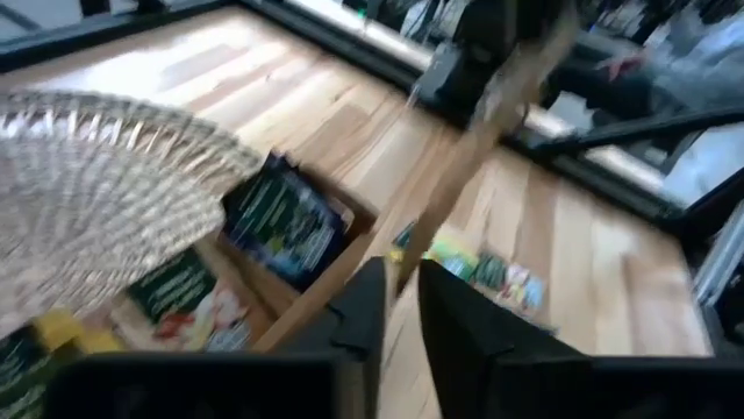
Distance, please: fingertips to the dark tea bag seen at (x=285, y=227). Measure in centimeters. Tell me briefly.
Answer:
That's about 15.3 cm.
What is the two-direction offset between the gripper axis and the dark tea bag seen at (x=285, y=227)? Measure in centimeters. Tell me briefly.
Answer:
Move the gripper 6.9 cm left and 3.8 cm down.
